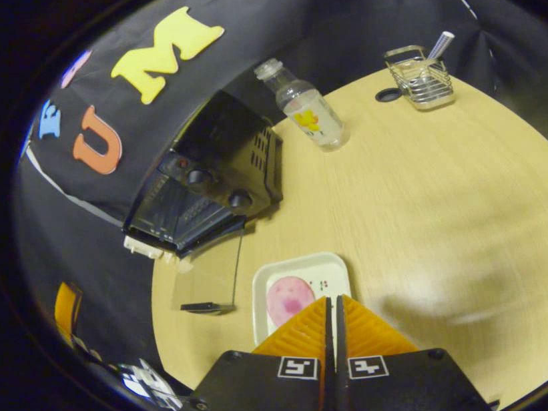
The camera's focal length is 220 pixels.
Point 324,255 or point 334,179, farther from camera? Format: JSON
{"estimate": "point 334,179"}
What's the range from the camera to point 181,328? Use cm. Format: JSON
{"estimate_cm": 44.5}
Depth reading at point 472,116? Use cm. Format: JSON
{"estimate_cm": 17.3}
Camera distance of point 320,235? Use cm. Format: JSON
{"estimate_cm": 27.1}
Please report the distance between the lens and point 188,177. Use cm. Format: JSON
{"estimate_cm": 27.4}
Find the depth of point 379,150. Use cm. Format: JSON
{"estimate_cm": 26.9}
